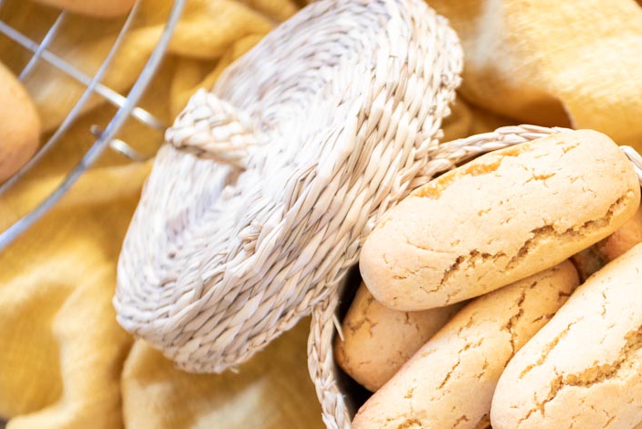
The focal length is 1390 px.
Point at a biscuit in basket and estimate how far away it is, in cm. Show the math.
Location: (498, 219)
Opposite edges: (364, 276), (631, 166)
Span in pixels = √((631 − 364)² + (276 − 166)²) = 289 px
Real span ≈ 7.5 cm
Depth = focal length × real span ÷ span in pixels = 1390 × 7.5 ÷ 289 = 36.1 cm
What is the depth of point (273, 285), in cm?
37.7
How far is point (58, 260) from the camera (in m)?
0.459
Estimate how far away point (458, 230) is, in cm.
36.2
